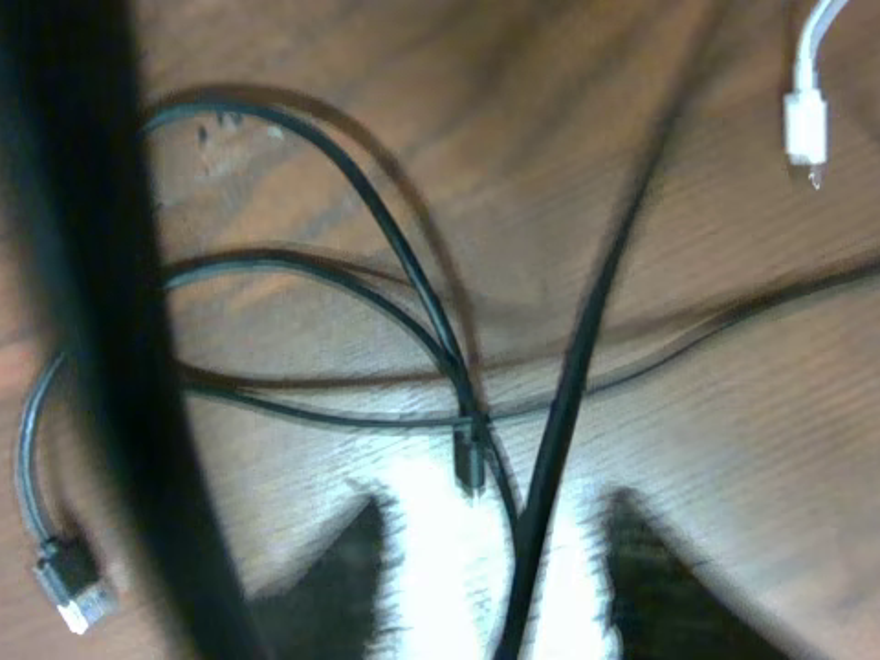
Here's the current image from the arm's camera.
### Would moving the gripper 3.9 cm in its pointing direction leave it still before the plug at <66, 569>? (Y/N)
Y

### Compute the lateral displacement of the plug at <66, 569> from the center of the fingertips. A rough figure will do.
left: 16 cm

